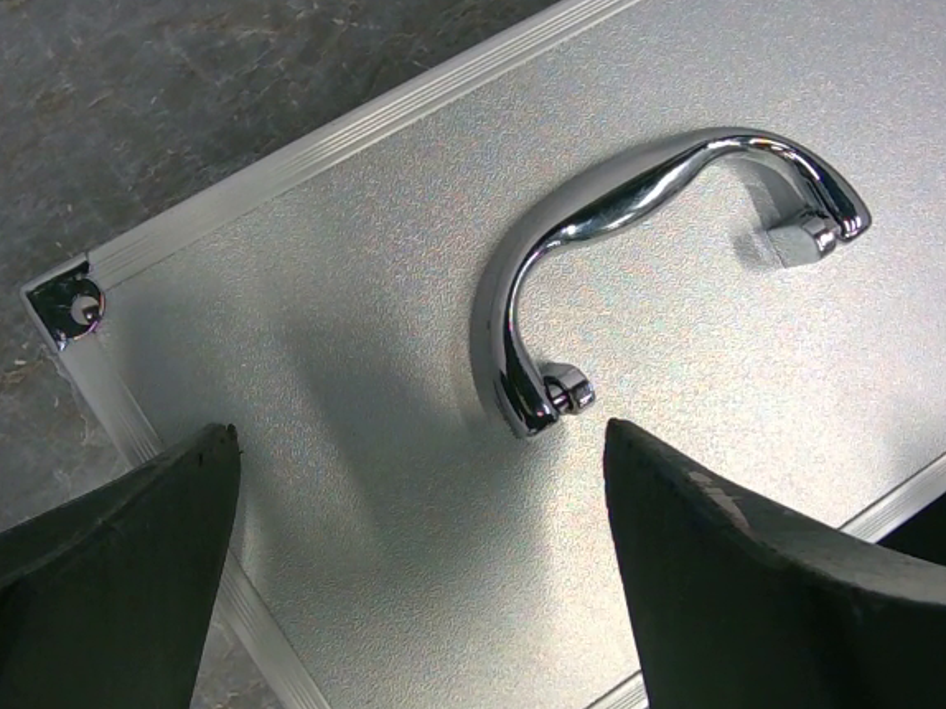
The arm's lateral step to align the jaws with the chrome handle is 0.029 metres right.
Only counting the approach direction, the chrome handle is forward of the fingertip plane by 0.011 metres.
